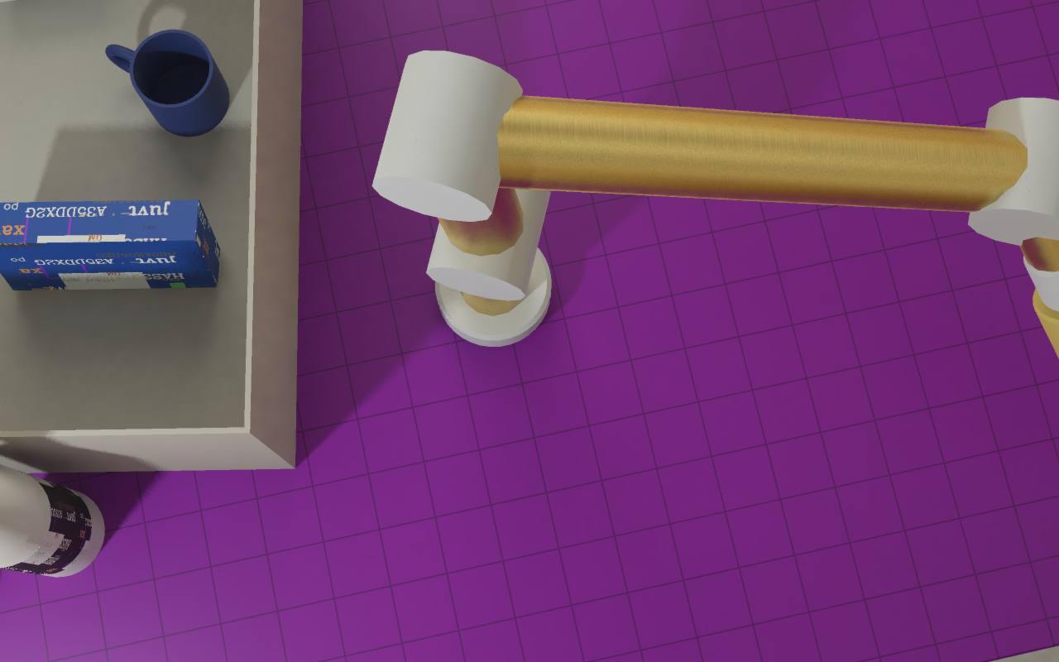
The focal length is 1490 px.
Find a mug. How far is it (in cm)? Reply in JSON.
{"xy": [176, 80], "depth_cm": 137.5}
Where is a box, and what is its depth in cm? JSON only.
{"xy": [107, 245], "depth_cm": 125.0}
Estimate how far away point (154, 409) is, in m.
1.314
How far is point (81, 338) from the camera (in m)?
1.328
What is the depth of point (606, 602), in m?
1.283
